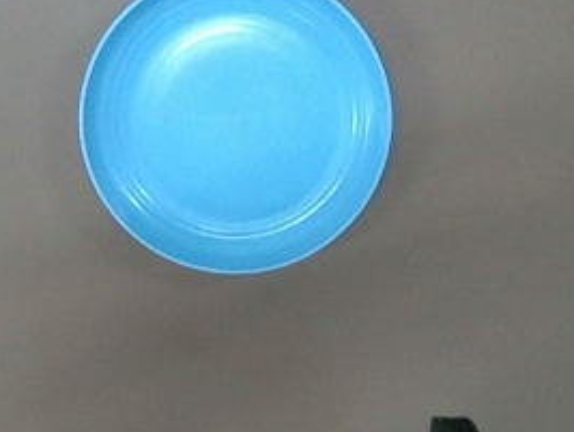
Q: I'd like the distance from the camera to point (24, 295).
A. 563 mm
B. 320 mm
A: A
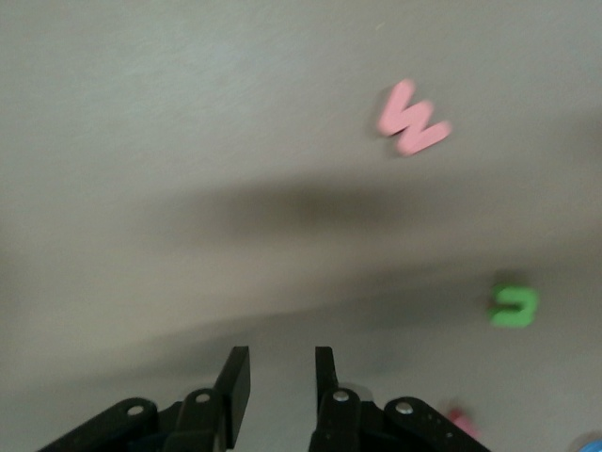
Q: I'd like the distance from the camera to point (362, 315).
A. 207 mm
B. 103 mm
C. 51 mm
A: A
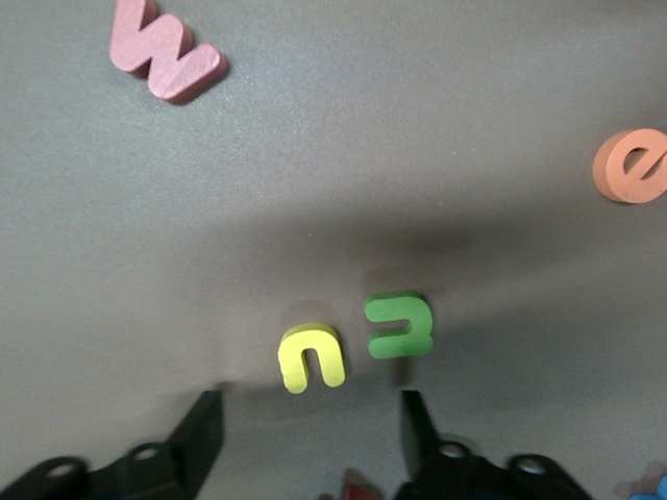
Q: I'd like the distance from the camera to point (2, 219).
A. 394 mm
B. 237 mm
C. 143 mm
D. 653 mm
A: C
